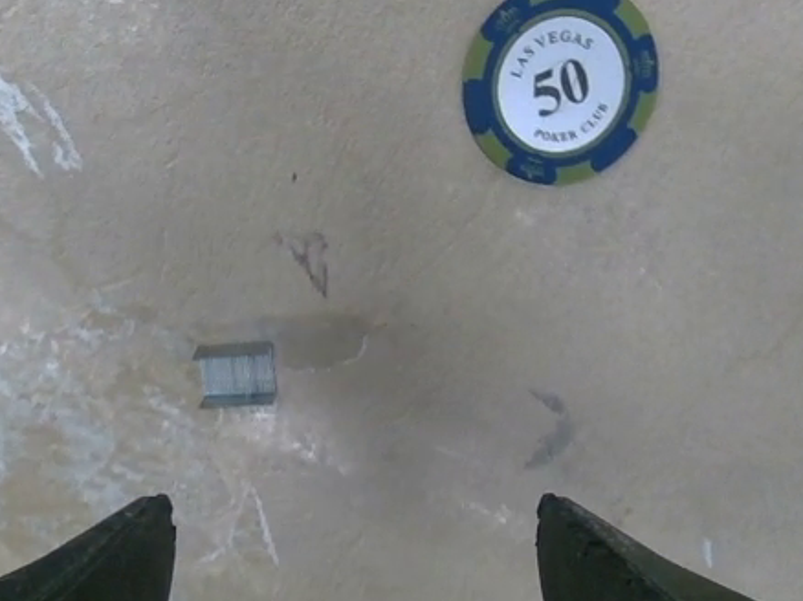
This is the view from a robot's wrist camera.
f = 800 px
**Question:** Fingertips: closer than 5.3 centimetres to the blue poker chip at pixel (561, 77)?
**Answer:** No.

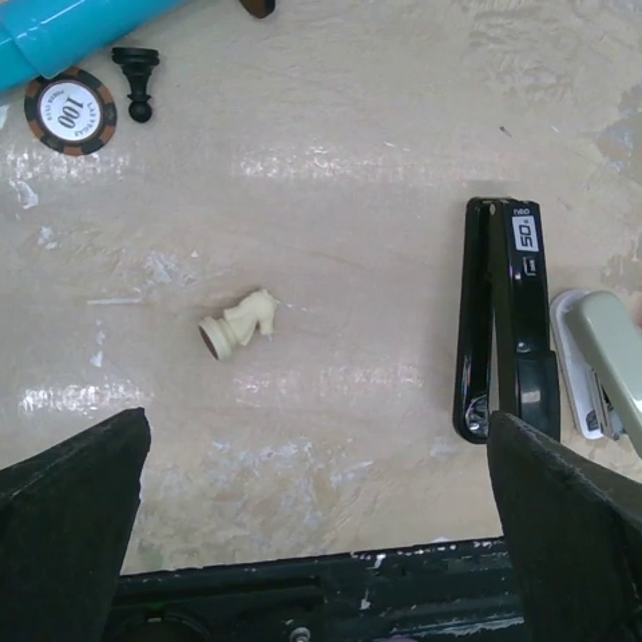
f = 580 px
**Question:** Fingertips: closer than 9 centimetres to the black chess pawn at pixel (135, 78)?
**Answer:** No.

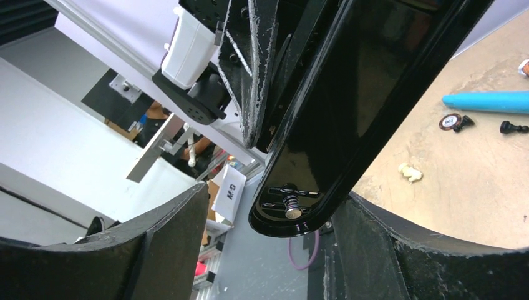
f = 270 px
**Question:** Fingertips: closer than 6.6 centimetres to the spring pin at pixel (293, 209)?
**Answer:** Yes.

